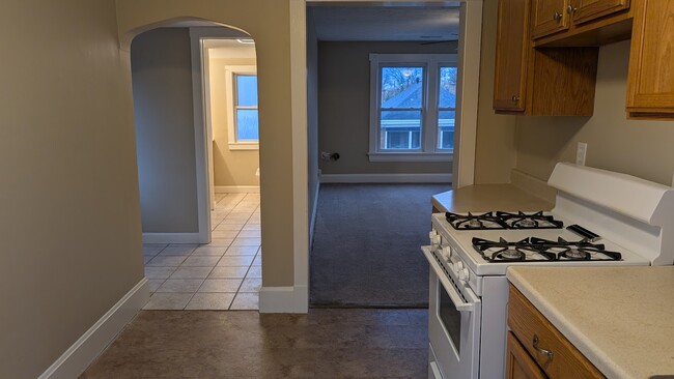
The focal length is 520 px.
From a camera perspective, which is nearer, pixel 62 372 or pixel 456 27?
pixel 62 372

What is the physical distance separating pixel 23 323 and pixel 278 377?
45.3 inches

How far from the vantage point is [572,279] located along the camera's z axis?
1.44m

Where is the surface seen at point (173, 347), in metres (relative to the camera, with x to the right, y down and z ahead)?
(-0.91, 0.88, 2.87)

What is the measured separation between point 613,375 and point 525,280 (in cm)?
46

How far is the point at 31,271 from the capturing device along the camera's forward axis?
2.17m

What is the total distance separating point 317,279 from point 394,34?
458 centimetres

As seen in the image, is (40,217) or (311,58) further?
(311,58)

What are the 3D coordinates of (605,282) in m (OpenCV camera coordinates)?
(0.73, 0.25, 1.41)

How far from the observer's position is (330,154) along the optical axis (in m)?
8.39

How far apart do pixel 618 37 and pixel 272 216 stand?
2.09 m

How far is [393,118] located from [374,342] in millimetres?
5964

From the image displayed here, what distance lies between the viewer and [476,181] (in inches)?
126

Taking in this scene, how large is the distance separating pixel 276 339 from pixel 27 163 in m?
1.57

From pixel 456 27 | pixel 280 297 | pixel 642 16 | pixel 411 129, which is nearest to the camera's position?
pixel 642 16

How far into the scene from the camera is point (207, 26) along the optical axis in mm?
4559

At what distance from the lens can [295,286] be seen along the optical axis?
329 cm

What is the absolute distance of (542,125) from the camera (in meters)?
2.71

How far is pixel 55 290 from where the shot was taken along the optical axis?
7.69ft

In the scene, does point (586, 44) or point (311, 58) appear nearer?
point (586, 44)

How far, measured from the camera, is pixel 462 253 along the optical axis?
5.64 feet

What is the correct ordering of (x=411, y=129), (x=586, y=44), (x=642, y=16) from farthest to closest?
(x=411, y=129) > (x=586, y=44) > (x=642, y=16)

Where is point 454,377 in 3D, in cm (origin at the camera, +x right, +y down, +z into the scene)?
(43, 68, 187)
